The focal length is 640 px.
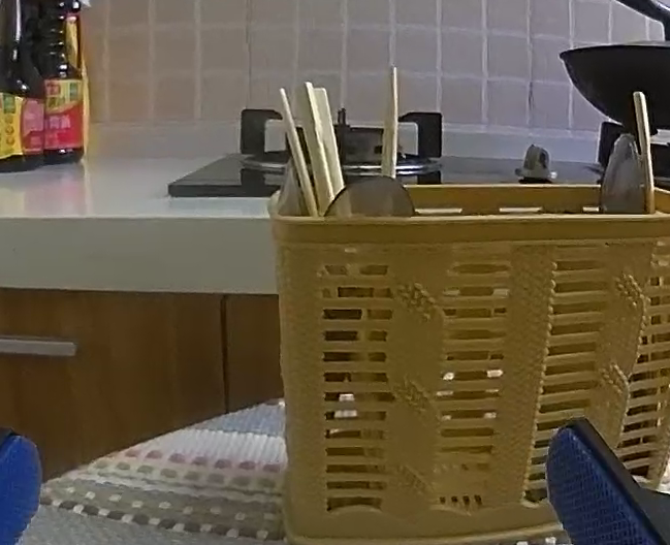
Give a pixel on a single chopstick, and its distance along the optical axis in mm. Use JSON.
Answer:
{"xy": [645, 148], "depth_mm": 275}

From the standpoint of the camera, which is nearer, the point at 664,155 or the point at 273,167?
the point at 273,167

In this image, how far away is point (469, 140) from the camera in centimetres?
96.4

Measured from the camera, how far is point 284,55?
0.932 m

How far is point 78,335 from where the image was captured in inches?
16.25

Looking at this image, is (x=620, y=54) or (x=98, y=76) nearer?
(x=620, y=54)

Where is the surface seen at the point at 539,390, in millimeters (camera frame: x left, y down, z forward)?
(-80, 46, 237)

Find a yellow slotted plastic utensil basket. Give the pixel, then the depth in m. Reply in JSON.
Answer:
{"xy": [490, 367], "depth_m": 0.233}

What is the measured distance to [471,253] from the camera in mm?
220

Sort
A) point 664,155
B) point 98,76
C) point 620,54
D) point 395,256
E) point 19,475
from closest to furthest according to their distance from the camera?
point 19,475, point 395,256, point 620,54, point 664,155, point 98,76

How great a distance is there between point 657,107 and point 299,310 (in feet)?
1.988

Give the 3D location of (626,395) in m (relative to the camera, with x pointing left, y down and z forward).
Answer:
(-0.123, 0.052, 0.245)

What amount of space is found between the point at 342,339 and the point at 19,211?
0.955 ft

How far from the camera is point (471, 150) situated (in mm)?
958

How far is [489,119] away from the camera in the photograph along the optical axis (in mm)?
965

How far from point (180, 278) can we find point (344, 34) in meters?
0.658

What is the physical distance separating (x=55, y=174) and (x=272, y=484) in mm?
500

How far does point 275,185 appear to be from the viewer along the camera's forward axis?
0.506 m

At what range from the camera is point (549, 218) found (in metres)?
0.217
